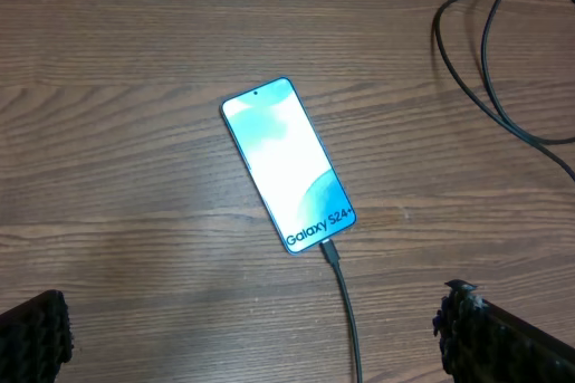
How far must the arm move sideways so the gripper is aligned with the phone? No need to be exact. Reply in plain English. 0.03 meters to the right to line up with the phone.
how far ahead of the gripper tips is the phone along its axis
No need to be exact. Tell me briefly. 0.25 meters forward.
